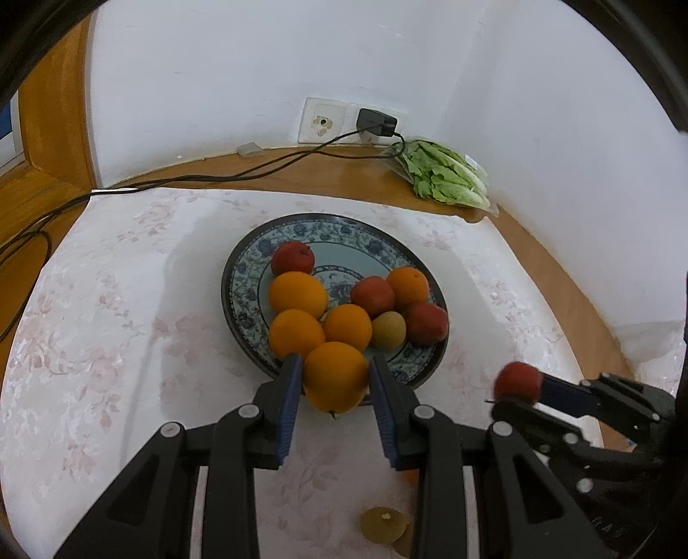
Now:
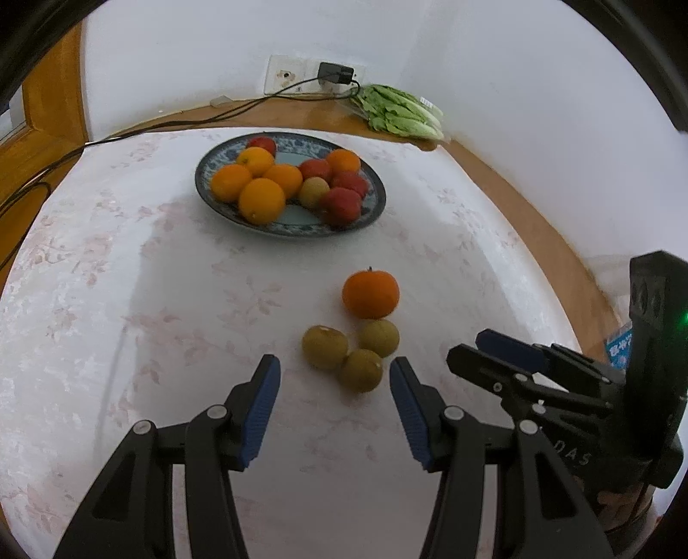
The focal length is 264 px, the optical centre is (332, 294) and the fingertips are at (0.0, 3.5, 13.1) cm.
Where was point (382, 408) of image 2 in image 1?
out of view
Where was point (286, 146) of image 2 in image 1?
[330, 234]
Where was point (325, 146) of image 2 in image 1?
[376, 236]
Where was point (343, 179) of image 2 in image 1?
[410, 309]
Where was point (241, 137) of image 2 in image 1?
[277, 221]
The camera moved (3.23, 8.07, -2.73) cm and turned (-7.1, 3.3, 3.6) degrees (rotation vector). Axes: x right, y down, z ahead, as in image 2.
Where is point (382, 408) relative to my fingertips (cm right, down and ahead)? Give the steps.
Match in image 1: out of view, so can't triangulate
Estimated depth ≈ 14.1 cm
Right of the camera ≈ 2.9 cm
Down from the camera ≈ 6.6 cm
From the fingertips = (right, down, depth) - fingertips = (2.9, 6.6, 14.1) - (0.0, 3.5, 13.1) = (2.9, 3.1, 1.0) cm
Would the fingertips close on that exact spot? no
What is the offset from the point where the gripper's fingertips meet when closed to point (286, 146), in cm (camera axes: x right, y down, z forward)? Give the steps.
Match in image 1: (330, 234)
Lens distortion: too large to triangulate
Estimated depth ≈ 25.9 cm
Right of the camera ≈ -5.2 cm
Down from the camera ≈ -16.5 cm
From the fingertips = (right, down, depth) - fingertips = (-5.2, -16.5, 25.9) - (0.0, 3.5, 13.1) = (-5.2, -20.0, 12.8) cm
Would the fingertips close on that exact spot? no
